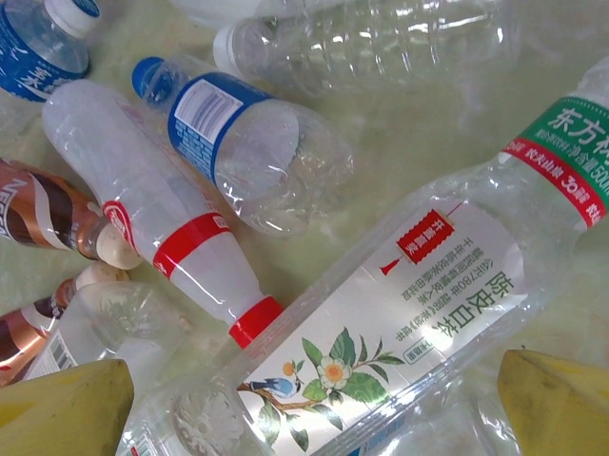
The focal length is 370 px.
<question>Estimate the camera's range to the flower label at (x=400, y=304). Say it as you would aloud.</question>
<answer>five inches</answer>
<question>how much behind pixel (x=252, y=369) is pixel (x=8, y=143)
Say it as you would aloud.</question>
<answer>eight inches</answer>
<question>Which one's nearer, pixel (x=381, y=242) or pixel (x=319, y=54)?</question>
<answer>pixel (x=381, y=242)</answer>
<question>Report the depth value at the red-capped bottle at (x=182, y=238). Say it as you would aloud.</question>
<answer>eight inches</answer>
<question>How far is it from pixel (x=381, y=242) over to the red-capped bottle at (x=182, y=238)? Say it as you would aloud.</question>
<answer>four inches</answer>
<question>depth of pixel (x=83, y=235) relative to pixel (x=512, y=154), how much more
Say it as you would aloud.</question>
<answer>five inches</answer>
